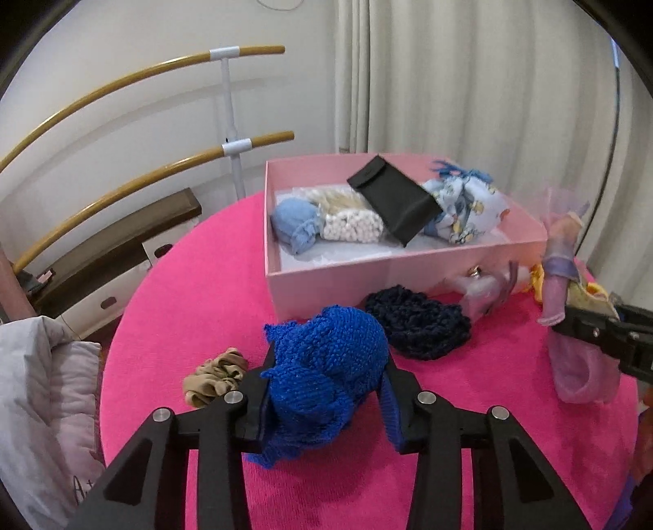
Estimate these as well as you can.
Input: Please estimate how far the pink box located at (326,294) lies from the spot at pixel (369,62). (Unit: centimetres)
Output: 138.9
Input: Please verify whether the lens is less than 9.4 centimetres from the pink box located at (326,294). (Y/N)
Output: N
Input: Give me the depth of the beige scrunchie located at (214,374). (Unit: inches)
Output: 5.3
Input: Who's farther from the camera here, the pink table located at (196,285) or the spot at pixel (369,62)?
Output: spot at pixel (369,62)
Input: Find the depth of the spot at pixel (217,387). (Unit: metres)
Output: 0.122
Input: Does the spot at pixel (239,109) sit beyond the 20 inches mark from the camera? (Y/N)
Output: Y
